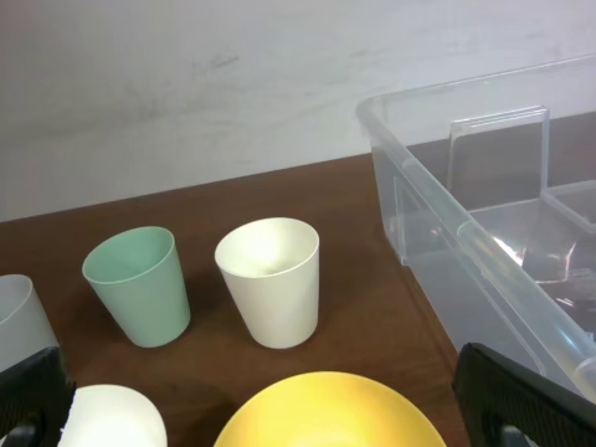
Give the 3D distance separating the spot at (190, 343) and the spot at (242, 160). Tell me briefly. Measured in 3D, the distance from the spot at (190, 343) to the spot at (242, 160) is 13.5in.
Give the 3D distance separating the spot at (313, 390) and the spot at (6, 286). Tell me briefly. Measured in 3D, the distance from the spot at (313, 390) to the spot at (6, 286) is 10.3in.
Give the 3D distance separating the spot at (109, 139) and the spot at (333, 18). Tell me briefly. Measured in 3D, the distance from the spot at (109, 139) to the spot at (333, 18) is 14.1in.
